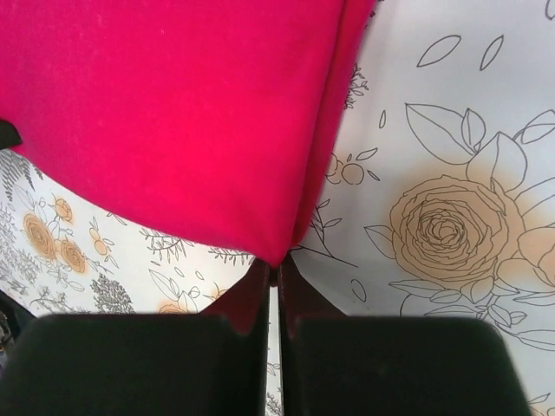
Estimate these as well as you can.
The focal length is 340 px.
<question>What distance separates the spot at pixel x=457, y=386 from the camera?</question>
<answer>3.0cm</answer>
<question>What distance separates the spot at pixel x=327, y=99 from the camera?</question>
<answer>11.4cm</answer>
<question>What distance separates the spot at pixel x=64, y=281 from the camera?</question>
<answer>27.4cm</answer>
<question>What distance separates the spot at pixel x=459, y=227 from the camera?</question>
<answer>11.2cm</answer>
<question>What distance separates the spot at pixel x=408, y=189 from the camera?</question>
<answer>11.5cm</answer>
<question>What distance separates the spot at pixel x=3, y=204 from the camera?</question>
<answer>27.7cm</answer>
